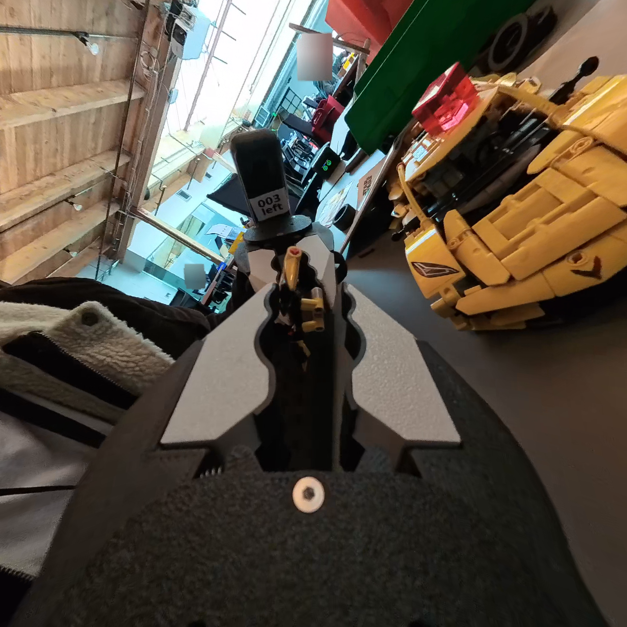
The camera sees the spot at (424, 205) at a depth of 222 mm.
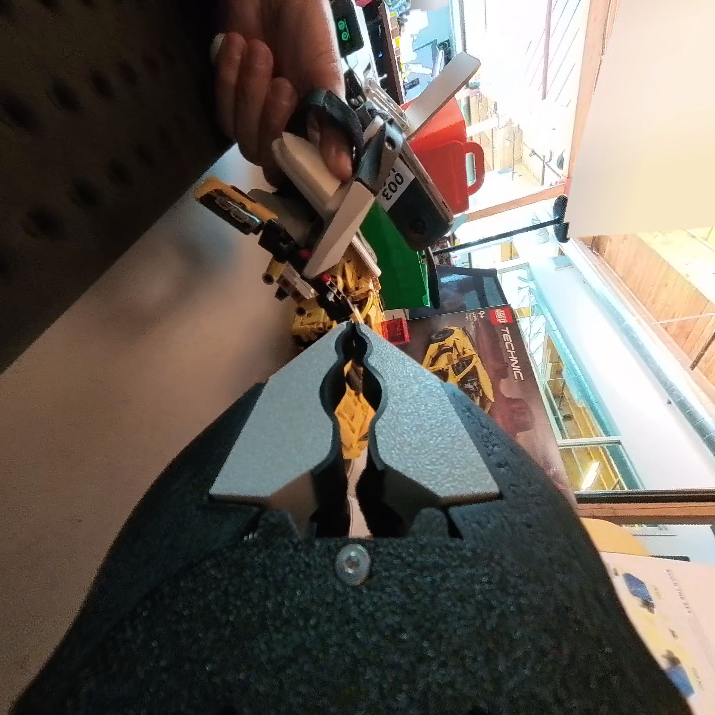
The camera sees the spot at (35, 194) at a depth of 96 mm.
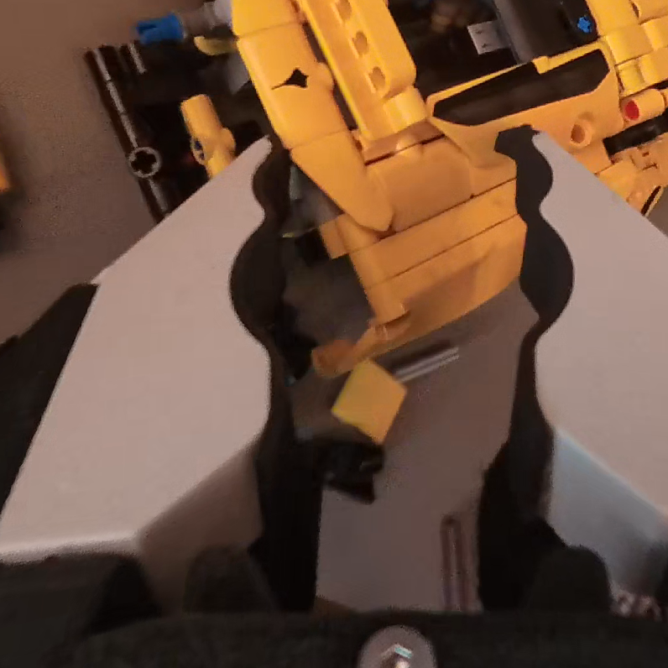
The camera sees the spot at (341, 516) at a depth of 183 mm.
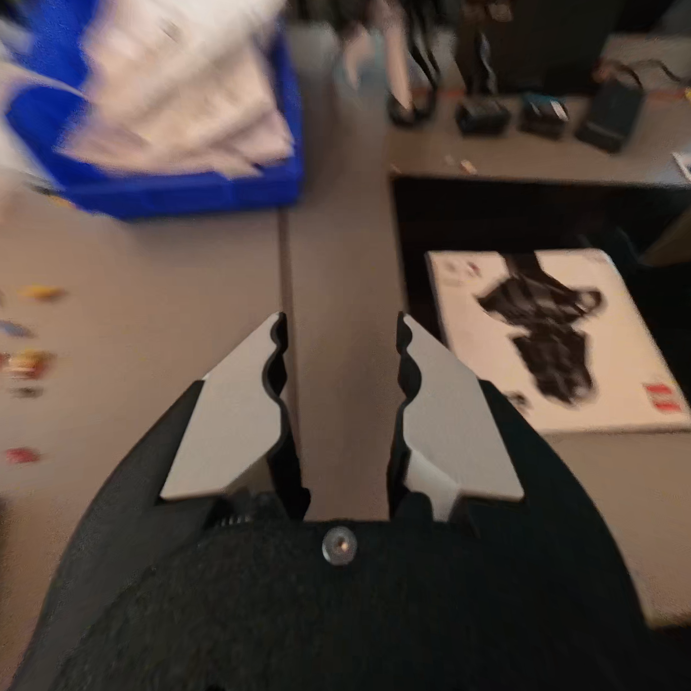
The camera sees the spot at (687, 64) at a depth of 483 mm.
